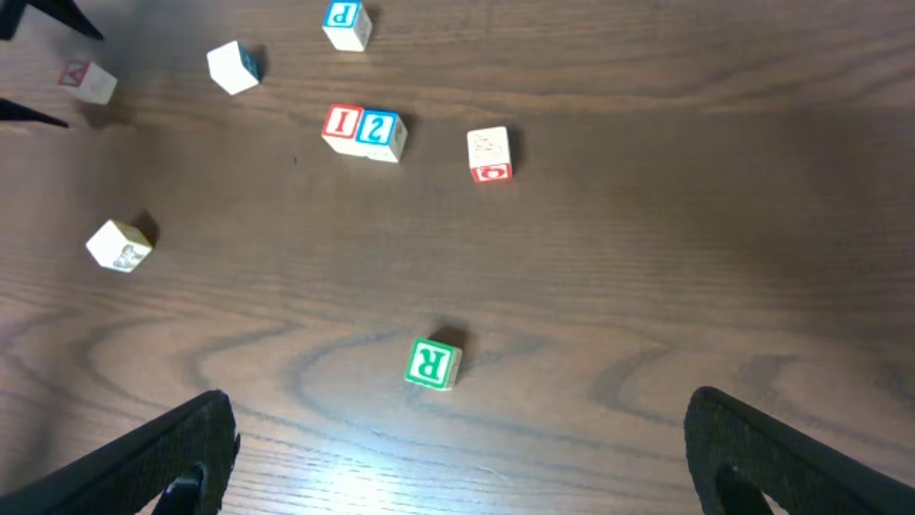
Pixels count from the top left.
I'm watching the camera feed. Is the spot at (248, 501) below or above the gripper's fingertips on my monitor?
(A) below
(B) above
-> A
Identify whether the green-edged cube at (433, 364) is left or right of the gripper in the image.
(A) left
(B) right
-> A
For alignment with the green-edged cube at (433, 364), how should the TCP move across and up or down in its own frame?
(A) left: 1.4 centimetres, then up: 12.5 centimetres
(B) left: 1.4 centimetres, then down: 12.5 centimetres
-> B
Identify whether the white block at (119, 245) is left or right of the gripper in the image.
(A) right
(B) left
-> B
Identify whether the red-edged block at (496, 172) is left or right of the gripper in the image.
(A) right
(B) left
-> A
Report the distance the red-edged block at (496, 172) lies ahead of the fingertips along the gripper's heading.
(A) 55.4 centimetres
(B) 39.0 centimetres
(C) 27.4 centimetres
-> C
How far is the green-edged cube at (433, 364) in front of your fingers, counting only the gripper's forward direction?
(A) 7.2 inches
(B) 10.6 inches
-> A
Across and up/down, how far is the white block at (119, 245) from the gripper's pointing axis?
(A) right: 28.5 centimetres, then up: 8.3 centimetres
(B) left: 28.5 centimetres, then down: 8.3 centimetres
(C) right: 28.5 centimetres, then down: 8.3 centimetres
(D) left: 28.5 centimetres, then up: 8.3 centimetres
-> B
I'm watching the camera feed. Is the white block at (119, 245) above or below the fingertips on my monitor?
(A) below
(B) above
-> B
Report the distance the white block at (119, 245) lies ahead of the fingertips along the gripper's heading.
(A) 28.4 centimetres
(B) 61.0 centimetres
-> A
